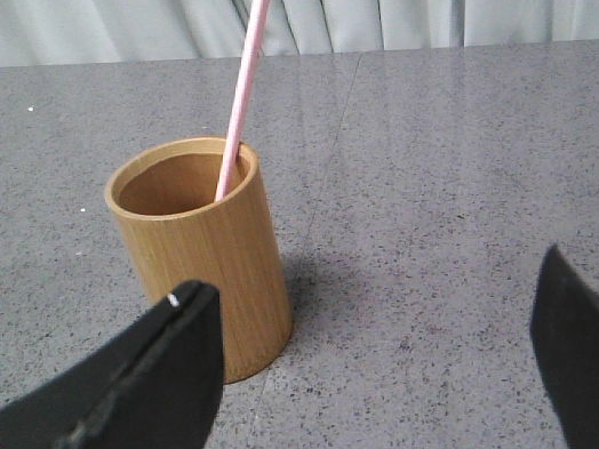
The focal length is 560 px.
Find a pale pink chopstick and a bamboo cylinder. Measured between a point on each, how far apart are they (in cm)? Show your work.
Pale pink chopstick: pixel (242, 86), depth ≈ 32.4 cm
Bamboo cylinder: pixel (207, 250), depth ≈ 29.1 cm
Difference across the image ≈ 9.0 cm
Depth difference = 32.4 - 29.1 = 3.3 cm
Distance = √(difference across the image² + depth difference²) = √(9.0² + 3.3²) = 9.6 cm
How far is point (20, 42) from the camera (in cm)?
83.4
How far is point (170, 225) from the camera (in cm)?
27.8
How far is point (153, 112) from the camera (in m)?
0.676
